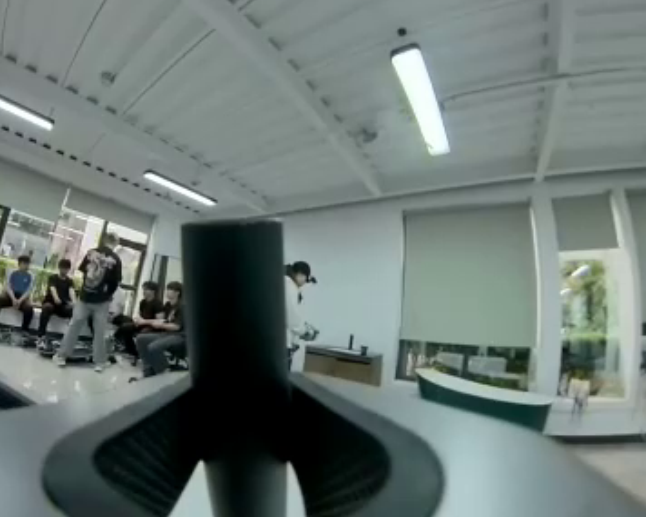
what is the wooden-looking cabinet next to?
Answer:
It's next to the person in the dark cap, against the white wall.
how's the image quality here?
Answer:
Soft and low-res, with wide-angle distortion
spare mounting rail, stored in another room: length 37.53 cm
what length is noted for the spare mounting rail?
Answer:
The spare mounting rail is noted as 37.53 cm long.
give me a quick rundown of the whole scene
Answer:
A bright indoor room with a white beamed ceiling, strip lights and large windows with blinds. Several people are on the left, most of them seated and one standing, and a person in a dark cap is partly hidden near the middle. A dark upright cylinder and a grey gripper-like structure fill the foreground.
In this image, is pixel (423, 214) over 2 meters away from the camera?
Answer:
Yep.
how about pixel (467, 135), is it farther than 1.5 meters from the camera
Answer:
Yep.
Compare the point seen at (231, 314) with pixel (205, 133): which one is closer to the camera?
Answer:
point seen at (231, 314)
